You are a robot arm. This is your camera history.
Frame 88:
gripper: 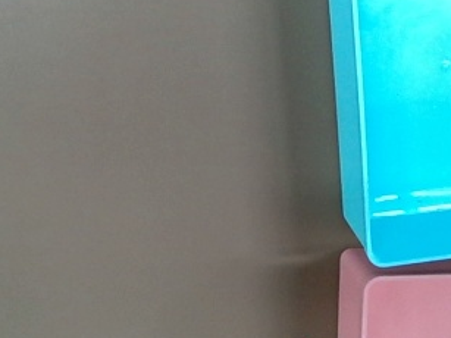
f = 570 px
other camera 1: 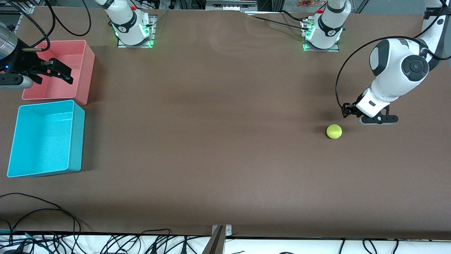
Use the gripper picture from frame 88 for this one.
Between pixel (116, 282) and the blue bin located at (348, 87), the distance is 30.4 cm.
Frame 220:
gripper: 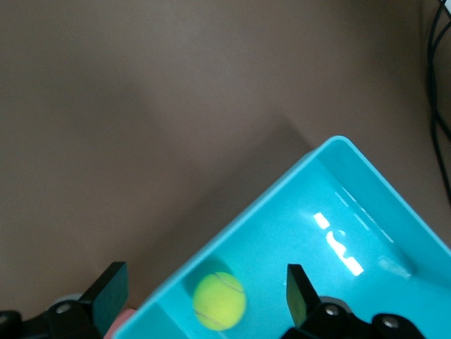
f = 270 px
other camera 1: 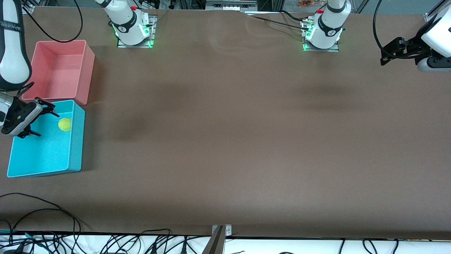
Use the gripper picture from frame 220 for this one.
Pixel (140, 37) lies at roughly 35.5 cm from the camera.
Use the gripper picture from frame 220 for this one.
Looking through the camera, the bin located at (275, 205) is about 35.6 cm away.
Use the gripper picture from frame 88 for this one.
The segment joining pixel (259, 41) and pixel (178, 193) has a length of 17.1 cm.
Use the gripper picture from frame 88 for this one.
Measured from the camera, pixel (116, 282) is 59.2 cm away.
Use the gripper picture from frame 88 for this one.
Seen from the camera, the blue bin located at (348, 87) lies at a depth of 51.3 cm.
